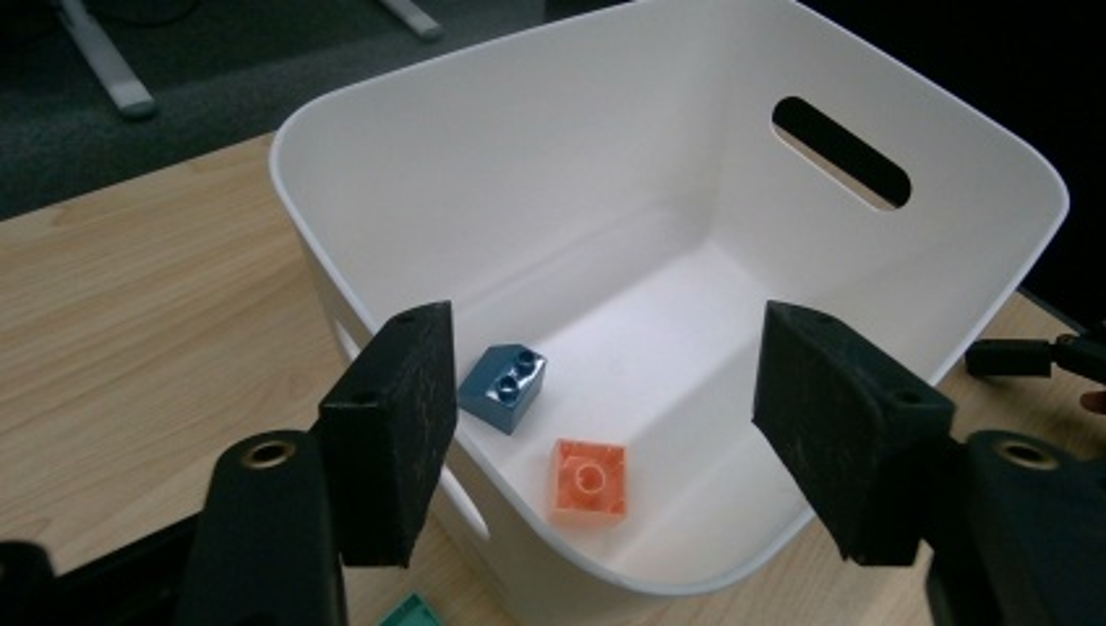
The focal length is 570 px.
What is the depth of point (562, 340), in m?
0.310
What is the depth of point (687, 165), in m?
0.347
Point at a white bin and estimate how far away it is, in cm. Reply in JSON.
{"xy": [554, 178], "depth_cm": 29.3}
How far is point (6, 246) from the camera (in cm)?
29.4
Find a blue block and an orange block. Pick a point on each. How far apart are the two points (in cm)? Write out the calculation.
Blue block: at (502, 384), depth: about 25.9 cm
Orange block: at (588, 462), depth: about 25.8 cm
Gap across the image: about 5.3 cm
Depth gap = 25.9 - 25.8 = 0.1 cm
Total distance = sqrt(gap across the image^2 + depth gap^2) = sqrt(5.3^2 + 0.1^2) = 5.3 cm
